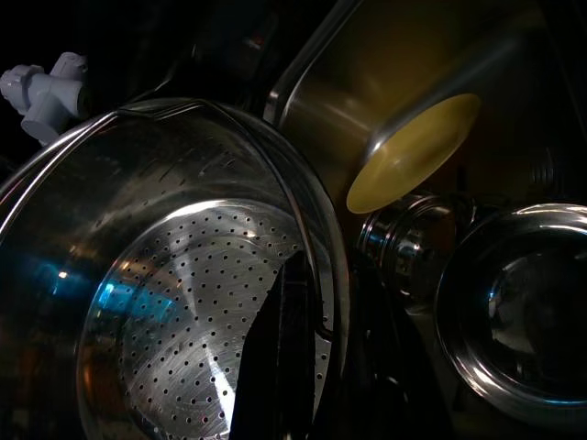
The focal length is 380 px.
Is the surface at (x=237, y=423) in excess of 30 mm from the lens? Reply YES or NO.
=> YES
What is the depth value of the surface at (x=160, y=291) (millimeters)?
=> 170
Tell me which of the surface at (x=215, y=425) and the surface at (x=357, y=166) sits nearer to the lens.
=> surface at (x=215, y=425)
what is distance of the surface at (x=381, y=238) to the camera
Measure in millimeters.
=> 488
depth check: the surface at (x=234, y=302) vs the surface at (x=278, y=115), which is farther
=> surface at (x=278, y=115)
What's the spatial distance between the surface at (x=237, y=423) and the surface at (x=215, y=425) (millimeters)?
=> 93
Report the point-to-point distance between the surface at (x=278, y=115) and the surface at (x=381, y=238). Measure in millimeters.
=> 245
